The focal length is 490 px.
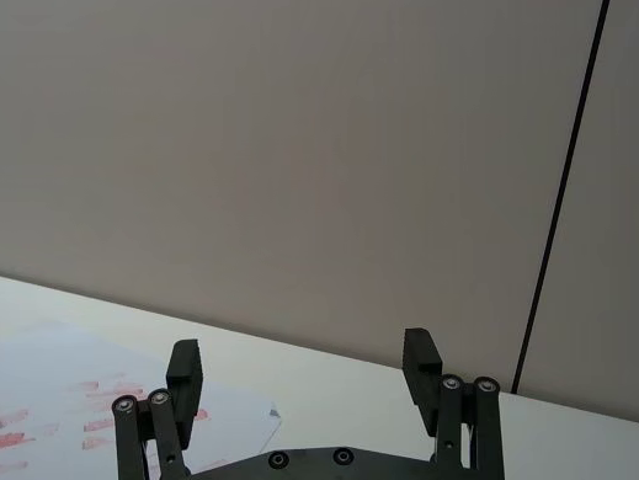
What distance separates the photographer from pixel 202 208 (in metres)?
0.493

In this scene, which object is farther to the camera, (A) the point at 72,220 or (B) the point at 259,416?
(A) the point at 72,220

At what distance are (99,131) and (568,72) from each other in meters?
0.440

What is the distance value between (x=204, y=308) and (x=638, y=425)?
0.428 meters

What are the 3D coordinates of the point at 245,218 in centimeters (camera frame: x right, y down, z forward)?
(-7.5, -2.2, 48.6)

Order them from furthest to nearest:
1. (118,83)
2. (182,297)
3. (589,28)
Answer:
(182,297)
(118,83)
(589,28)

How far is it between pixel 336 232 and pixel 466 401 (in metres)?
0.327

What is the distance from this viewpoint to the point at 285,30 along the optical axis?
0.417m

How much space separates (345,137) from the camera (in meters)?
0.436

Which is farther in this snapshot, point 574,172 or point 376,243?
point 376,243

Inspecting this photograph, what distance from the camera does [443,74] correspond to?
15.81 inches

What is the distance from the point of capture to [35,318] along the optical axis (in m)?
0.508

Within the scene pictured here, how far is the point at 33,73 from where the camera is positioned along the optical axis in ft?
1.602

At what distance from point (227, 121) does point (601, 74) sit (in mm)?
316

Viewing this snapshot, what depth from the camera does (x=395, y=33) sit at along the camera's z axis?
0.399m

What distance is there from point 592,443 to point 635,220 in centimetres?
18.8

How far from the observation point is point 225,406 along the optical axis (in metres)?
0.416

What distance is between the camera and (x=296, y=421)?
409 millimetres

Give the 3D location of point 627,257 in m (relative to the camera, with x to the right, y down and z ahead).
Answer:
(0.256, 0.015, 0.416)

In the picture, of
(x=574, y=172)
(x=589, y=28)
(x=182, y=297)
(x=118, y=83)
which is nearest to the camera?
(x=589, y=28)

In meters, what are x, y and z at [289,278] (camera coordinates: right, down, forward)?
(-0.031, 0.039, 0.496)

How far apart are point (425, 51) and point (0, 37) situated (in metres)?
0.437
